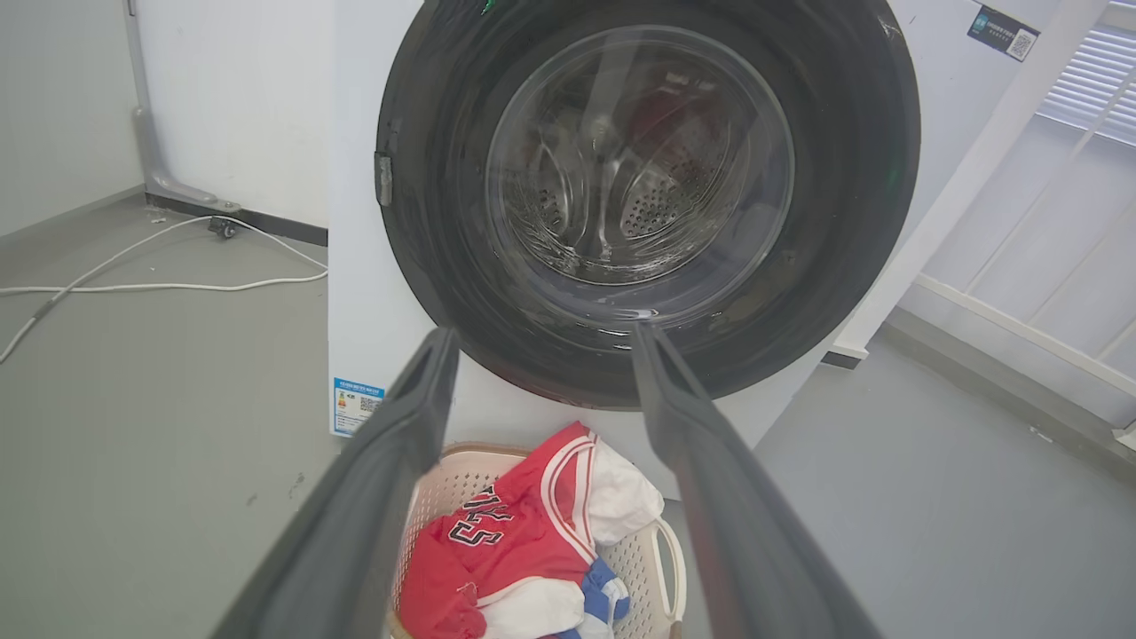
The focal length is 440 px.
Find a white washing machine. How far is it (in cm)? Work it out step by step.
Location: (641, 162)
Endpoints: (329, 248), (891, 248)
Size in pixels = 891 - 329 = 562 px
Real size ~ 57.1 cm
Distance from the camera = focal length * real size / size in pixels = 440 * 57.1 / 562 = 44.7 cm
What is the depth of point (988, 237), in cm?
144.2
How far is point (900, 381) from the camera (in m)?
1.316
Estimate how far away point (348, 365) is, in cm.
56.5
